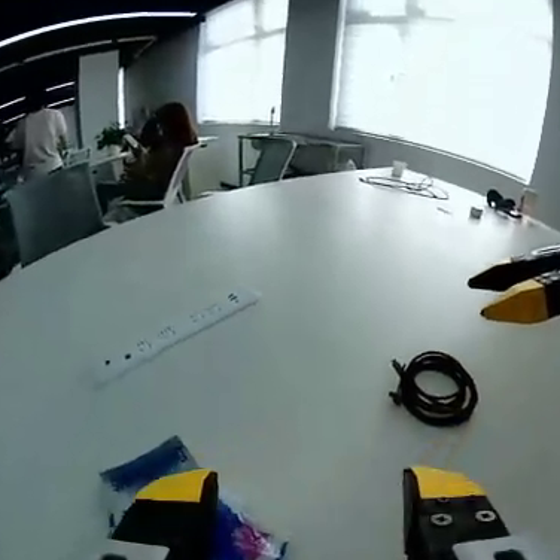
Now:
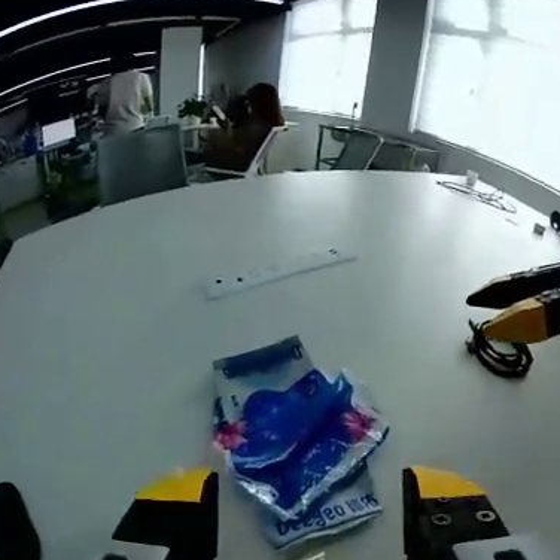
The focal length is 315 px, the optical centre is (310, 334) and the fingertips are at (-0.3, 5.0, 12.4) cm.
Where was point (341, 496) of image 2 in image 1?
out of view
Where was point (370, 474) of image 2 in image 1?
out of view
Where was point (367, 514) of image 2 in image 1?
out of view
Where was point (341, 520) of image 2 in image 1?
out of view
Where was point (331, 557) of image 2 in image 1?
out of view
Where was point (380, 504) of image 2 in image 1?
out of view
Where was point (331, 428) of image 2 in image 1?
[222, 549]
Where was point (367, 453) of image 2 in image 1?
out of view
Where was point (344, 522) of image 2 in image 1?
out of view
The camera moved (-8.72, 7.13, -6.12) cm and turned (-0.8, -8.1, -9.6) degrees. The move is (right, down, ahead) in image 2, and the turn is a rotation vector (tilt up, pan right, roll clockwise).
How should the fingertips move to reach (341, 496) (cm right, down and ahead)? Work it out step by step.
Same point in image 1: out of view, so can't triangulate
Depth by eye ~ 24.1 cm
Right of the camera ~ 2.7 cm
Down from the camera ~ 13.8 cm
Offset = (right, down, depth) - fingertips = (2.7, 13.8, 24.1) - (-0.3, 5.0, 12.4) = (3.0, 8.8, 11.7) cm
If I closed now, would that point be between the fingertips? no
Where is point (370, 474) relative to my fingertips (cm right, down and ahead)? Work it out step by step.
Same point in image 1: out of view, so can't triangulate
Depth by eye ~ 25.8 cm
Right of the camera ~ 5.3 cm
Down from the camera ~ 12.5 cm
Offset = (right, down, depth) - fingertips = (5.3, 12.5, 25.8) - (-0.3, 5.0, 12.4) = (5.6, 7.5, 13.4) cm
If I closed now, would that point be between the fingertips? no
